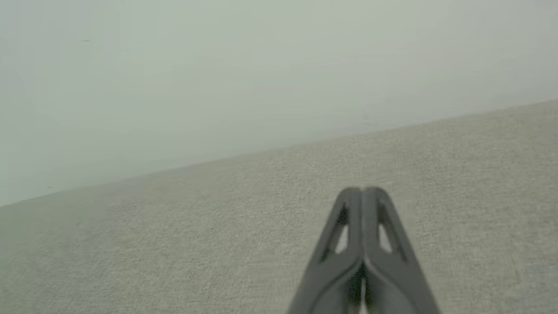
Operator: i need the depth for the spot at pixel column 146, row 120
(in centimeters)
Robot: 72.5 centimeters.
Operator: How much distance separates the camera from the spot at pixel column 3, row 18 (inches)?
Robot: 27.7 inches.
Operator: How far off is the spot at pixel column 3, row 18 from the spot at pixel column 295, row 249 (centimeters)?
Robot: 64.1 centimeters.
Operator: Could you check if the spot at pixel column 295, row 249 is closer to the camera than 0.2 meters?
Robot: Nope.
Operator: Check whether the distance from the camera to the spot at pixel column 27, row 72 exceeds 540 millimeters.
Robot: Yep.
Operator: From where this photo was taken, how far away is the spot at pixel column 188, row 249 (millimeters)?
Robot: 356 millimeters.
